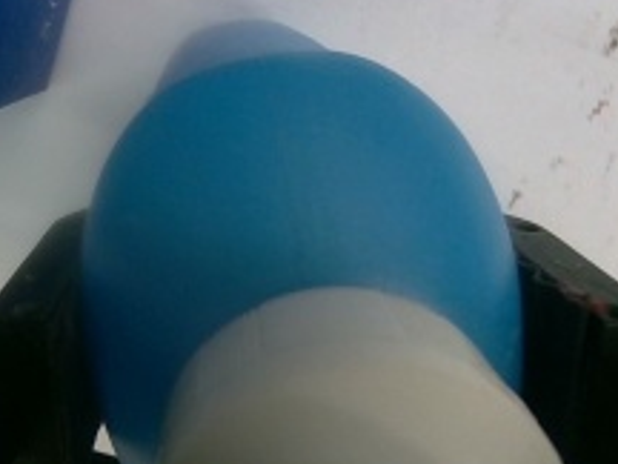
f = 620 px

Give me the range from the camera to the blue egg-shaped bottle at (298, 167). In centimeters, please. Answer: 7.7 centimeters
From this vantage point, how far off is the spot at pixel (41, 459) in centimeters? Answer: 7.3 centimeters
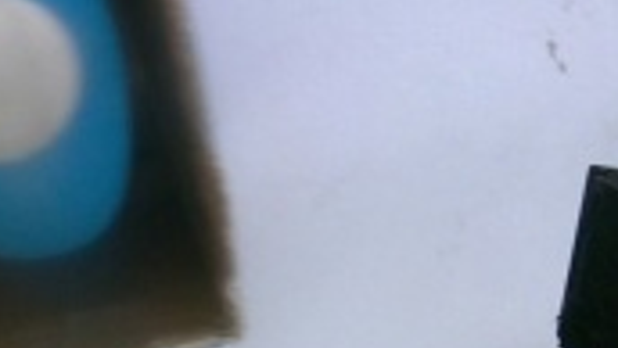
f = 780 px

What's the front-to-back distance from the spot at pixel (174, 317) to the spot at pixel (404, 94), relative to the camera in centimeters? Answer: 16.7 centimeters
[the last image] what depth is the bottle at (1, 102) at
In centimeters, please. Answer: 14.8 centimeters
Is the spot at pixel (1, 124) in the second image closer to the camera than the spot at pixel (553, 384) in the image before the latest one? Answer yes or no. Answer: no
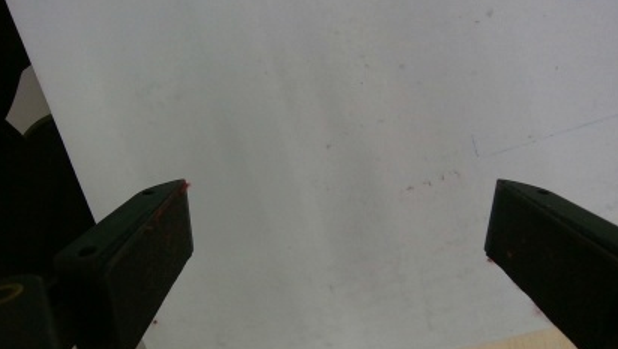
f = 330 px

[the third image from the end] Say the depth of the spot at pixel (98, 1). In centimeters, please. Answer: 20.3 centimeters
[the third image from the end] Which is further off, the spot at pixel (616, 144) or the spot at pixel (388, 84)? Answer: the spot at pixel (616, 144)
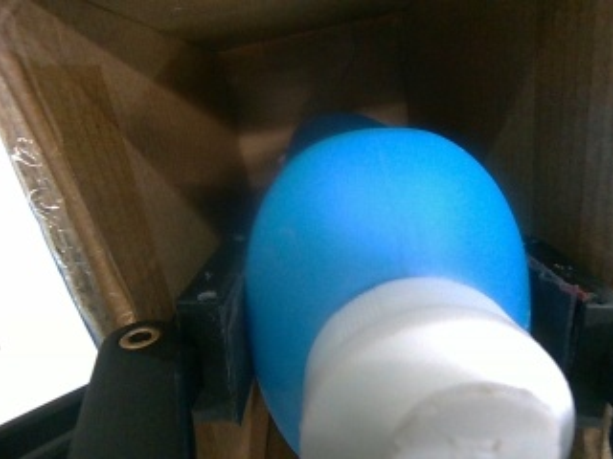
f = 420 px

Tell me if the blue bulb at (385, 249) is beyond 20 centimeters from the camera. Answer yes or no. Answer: no
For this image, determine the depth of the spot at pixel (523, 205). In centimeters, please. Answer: 10.0 centimeters
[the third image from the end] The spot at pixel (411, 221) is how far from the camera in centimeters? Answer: 39.1 centimeters
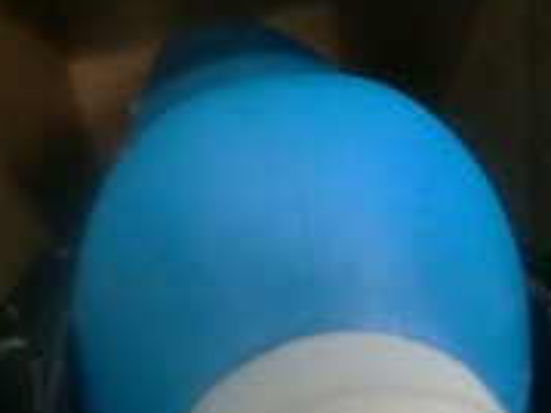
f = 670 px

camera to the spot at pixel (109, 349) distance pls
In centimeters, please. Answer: 7.6 centimeters
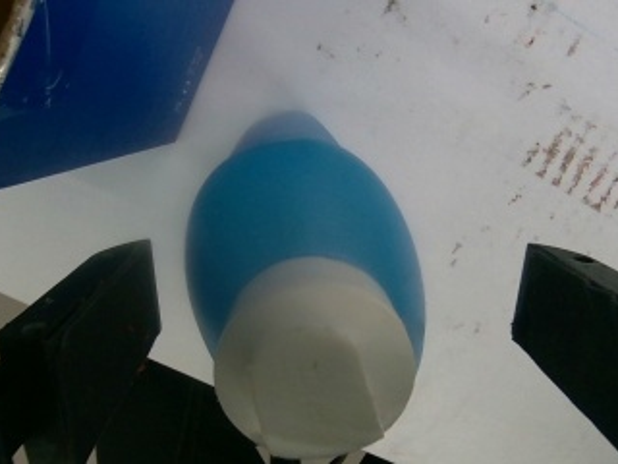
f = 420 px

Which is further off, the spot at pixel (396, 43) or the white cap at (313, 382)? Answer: the spot at pixel (396, 43)
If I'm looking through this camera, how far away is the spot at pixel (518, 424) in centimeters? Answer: 31.4 centimeters
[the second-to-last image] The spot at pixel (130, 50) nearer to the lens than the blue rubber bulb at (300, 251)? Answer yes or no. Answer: no
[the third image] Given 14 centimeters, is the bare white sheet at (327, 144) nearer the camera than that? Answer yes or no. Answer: no
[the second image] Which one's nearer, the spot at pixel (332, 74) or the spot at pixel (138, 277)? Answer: the spot at pixel (138, 277)
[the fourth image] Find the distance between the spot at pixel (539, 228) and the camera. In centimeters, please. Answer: 9.1 centimeters
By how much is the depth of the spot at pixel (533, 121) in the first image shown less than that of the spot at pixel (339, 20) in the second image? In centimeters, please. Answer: 10.9 centimeters
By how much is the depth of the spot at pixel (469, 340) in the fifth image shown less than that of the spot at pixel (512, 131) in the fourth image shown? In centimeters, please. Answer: 2.4 centimeters
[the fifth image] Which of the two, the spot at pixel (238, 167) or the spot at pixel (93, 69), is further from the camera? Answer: the spot at pixel (93, 69)
